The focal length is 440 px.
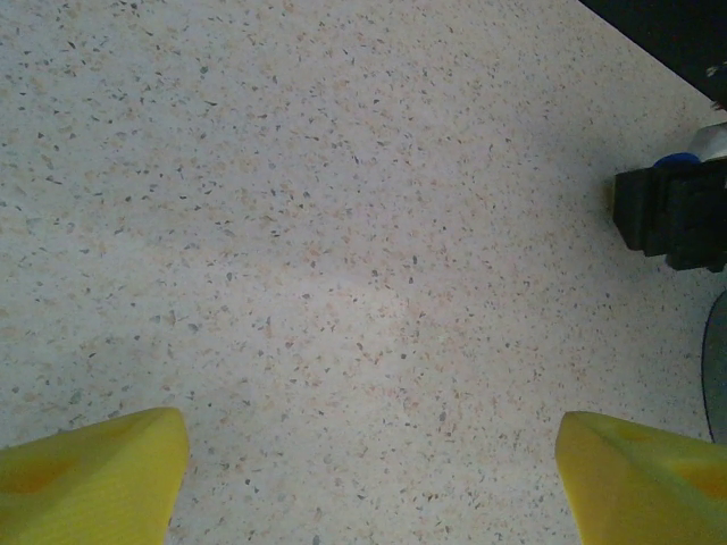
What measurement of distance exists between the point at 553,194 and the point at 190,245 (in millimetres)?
244

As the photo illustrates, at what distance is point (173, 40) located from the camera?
0.197 metres

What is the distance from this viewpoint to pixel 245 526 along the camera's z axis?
0.176 meters

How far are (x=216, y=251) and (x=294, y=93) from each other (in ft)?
0.303

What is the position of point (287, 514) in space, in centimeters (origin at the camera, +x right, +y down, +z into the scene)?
(-3.2, 10.2, 18.5)

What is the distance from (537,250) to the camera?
0.953 ft

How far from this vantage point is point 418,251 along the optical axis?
242mm

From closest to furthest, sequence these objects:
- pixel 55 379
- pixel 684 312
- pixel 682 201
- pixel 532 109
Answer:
pixel 55 379 → pixel 682 201 → pixel 532 109 → pixel 684 312

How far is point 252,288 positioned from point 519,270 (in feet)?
0.556

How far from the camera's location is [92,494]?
0.212 feet

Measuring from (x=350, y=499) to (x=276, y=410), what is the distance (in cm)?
5.4

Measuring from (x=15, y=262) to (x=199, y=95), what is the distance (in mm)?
101

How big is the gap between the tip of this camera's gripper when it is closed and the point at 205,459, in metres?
0.110

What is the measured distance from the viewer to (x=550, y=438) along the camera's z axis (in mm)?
266

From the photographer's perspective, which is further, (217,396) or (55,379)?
(217,396)

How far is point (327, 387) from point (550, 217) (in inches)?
7.79

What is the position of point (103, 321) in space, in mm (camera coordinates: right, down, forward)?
(-98, 19, 165)

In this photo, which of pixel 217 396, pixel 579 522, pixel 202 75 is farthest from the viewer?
pixel 202 75

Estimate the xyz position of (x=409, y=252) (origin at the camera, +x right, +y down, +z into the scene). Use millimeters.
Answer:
(25, -10, 239)

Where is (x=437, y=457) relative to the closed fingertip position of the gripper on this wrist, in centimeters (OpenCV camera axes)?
(3.7, 6.0, 13.2)

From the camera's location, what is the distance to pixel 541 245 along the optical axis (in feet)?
0.959

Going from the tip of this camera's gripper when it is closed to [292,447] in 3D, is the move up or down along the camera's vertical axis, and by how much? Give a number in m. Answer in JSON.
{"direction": "down", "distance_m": 0.042}

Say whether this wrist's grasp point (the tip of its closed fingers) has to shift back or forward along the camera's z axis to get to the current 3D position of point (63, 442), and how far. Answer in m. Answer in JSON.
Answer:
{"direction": "back", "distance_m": 0.019}

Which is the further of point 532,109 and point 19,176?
point 532,109

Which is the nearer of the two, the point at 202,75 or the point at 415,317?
the point at 202,75

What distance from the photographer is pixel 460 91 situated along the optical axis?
28.2 cm

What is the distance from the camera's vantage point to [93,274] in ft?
0.546
